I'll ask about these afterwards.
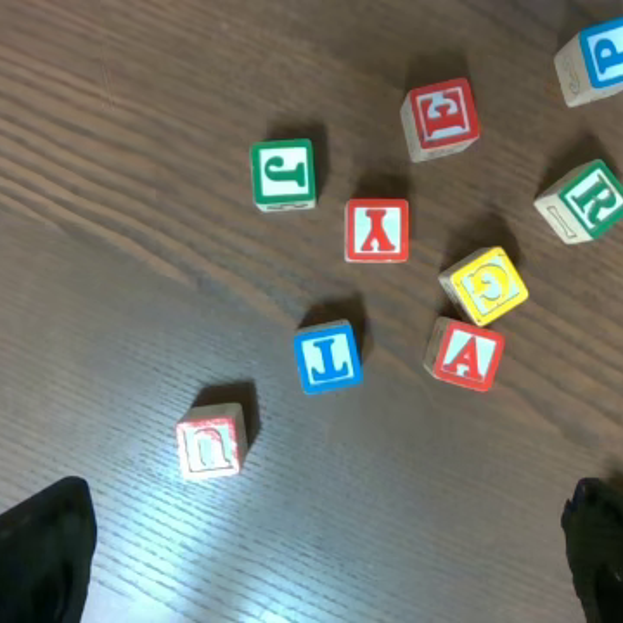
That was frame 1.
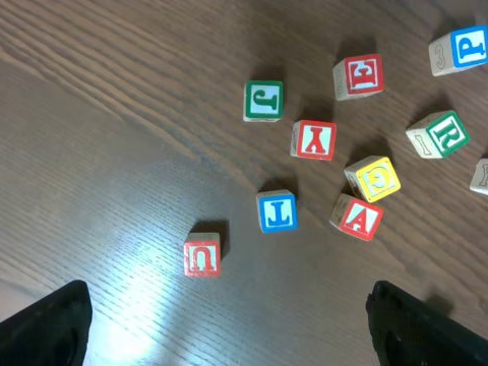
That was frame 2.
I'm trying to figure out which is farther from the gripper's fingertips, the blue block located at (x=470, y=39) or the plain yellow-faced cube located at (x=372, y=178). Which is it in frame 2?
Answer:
The blue block.
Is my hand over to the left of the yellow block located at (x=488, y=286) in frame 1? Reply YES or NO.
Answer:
YES.
